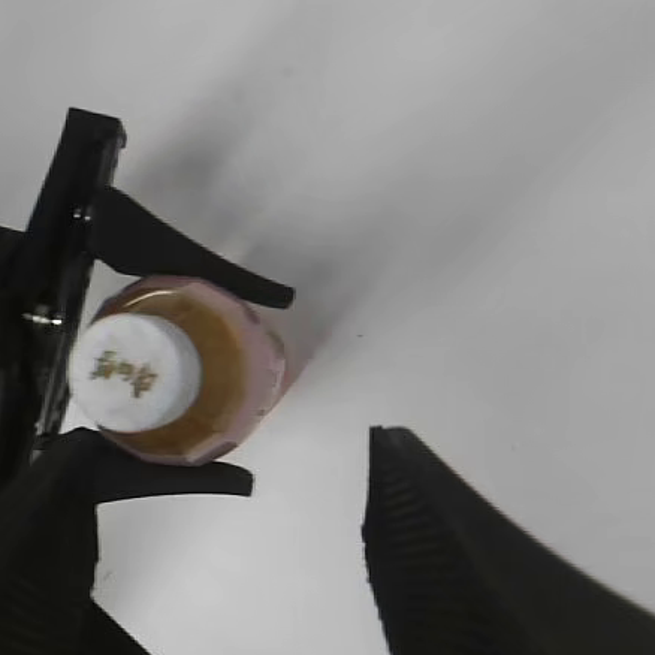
Prompt: After flipping this image so top swaps with bottom, is the cap near (135, 370) on the right or left?
Response: Left

Prompt: Which side edge of the image, left or right, would the bottle near (178, 370) reach first if pushed sideways along the shortest route out?
Response: Left

Prompt: Which way should I slide the crop box to centre the bottle near (178, 370), left or right?
Response: Left

